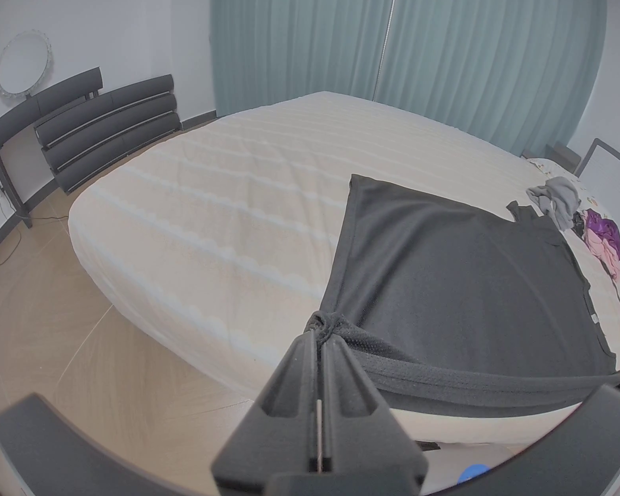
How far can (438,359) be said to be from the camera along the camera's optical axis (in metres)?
0.162

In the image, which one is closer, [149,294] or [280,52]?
[149,294]

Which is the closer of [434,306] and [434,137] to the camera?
[434,306]

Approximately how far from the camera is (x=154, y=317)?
0.212 m

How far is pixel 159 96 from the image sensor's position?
1243 millimetres

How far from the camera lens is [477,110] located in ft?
3.327

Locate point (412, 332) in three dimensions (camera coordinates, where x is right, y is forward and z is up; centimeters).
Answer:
(9.9, 17.9, -8.4)

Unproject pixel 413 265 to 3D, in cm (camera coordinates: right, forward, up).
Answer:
(12.8, 23.5, -2.3)

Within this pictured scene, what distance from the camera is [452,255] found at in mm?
252

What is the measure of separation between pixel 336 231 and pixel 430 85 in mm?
1602

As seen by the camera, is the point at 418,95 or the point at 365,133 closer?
the point at 365,133

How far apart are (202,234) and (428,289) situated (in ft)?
0.922

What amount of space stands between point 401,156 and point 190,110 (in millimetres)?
2165

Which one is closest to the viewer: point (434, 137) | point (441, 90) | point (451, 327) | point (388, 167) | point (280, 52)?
point (451, 327)

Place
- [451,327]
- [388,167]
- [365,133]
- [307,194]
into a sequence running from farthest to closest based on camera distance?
[365,133], [388,167], [307,194], [451,327]

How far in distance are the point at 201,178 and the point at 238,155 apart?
0.349ft

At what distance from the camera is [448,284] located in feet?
0.719

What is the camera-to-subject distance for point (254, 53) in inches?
51.39

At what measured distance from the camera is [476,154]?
2.057ft

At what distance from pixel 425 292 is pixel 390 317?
0.059 meters

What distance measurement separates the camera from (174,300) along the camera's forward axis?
193 millimetres

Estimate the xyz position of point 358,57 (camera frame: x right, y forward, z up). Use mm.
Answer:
(345, 1100, 1389)
